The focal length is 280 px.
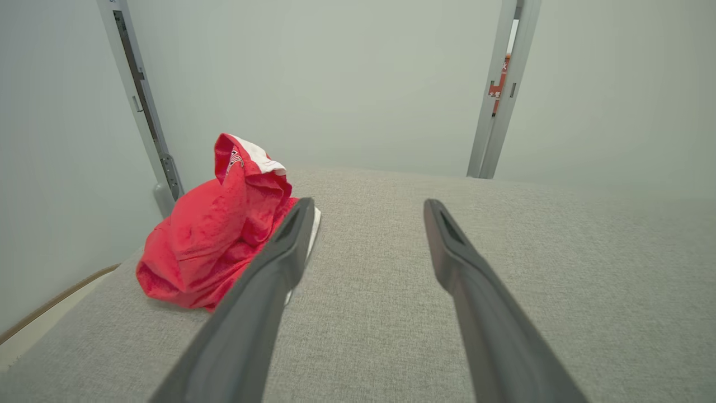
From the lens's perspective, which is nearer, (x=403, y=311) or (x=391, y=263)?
(x=403, y=311)

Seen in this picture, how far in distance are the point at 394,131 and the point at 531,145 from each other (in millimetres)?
370

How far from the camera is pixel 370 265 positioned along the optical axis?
0.928 ft

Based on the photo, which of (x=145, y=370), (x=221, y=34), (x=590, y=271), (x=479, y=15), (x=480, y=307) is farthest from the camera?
(x=221, y=34)

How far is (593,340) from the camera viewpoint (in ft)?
0.697

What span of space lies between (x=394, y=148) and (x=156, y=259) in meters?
0.653

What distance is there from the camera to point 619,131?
0.674m

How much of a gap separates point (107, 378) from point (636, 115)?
1.051 metres

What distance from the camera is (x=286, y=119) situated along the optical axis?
0.796 metres

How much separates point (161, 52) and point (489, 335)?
1006mm

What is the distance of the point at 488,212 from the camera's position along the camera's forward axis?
37.1cm

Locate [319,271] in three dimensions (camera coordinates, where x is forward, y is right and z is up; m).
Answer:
(0.278, -0.039, -0.080)

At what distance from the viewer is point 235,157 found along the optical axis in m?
0.252

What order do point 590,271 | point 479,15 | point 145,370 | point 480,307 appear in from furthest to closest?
point 479,15
point 590,271
point 145,370
point 480,307

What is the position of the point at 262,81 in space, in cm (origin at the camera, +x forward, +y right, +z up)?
(75.4, -26.6, 30.9)

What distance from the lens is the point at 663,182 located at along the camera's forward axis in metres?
0.714

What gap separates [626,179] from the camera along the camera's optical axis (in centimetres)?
72.8

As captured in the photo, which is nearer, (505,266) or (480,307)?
(480,307)

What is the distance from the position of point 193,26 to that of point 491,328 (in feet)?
3.050

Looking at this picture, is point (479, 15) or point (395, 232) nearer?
point (395, 232)

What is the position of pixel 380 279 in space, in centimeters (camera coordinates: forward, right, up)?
(26.8, 2.2, -8.6)

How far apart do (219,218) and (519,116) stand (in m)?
0.747

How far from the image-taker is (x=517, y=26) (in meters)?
0.613
